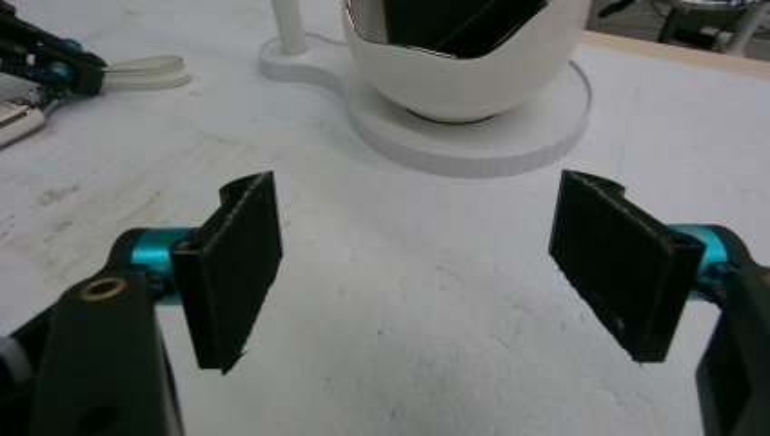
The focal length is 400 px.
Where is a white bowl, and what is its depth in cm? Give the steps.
Position in the image: (453, 89)
Opposite edges: (356, 61), (567, 61)
Size in the image = 567 - 356 = 211 px
Real size ≈ 11.0 cm
Distance = focal length * real size / size in the image = 400 * 11.0 / 211 = 20.9 cm
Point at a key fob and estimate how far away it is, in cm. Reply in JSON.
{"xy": [22, 118], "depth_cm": 26.8}
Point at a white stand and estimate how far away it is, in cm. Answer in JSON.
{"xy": [503, 146], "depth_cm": 22.7}
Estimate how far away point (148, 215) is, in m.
0.22
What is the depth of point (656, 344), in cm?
8.0
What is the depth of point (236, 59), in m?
0.34
